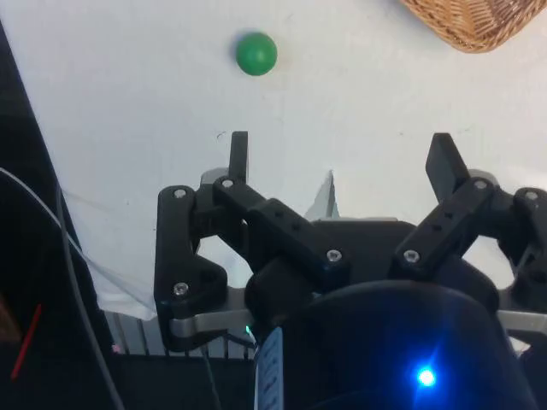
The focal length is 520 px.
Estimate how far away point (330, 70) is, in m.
0.582
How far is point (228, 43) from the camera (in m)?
0.562
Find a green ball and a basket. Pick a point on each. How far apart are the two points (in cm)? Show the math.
Green ball: pixel (257, 50), depth: about 52.6 cm
Basket: pixel (475, 26), depth: about 49.3 cm
Offset across the image: about 20.6 cm
Depth offset = 52.6 - 49.3 = 3.3 cm
Total distance = sqrt(offset across the image^2 + depth offset^2) = sqrt(20.6^2 + 3.3^2) = 20.9 cm
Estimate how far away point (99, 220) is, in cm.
77.2
